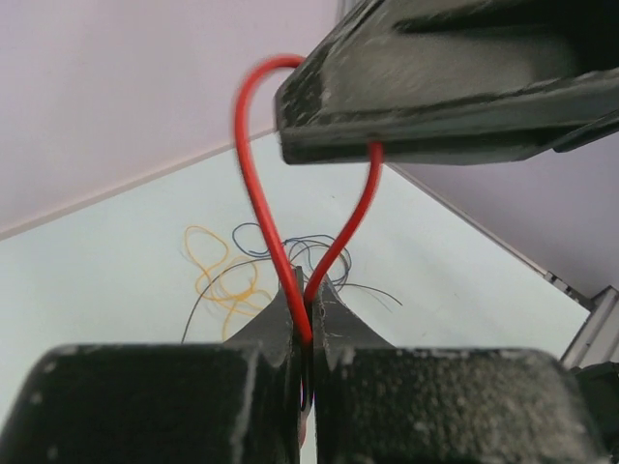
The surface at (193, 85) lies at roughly 0.689m from the camera.
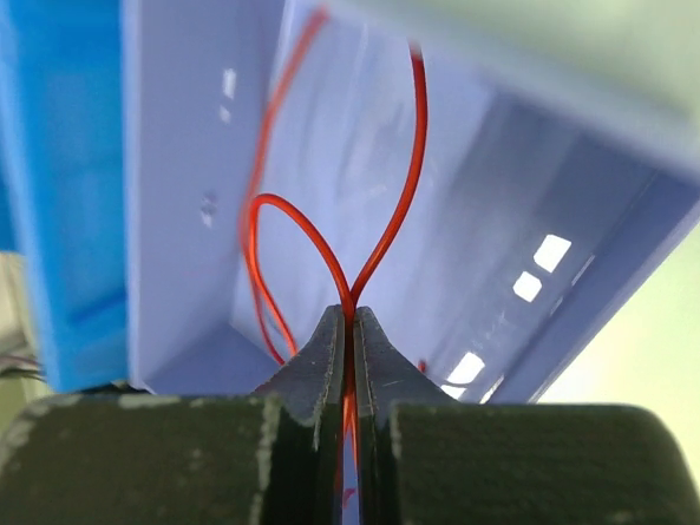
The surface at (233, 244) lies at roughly 0.262m from the camera.
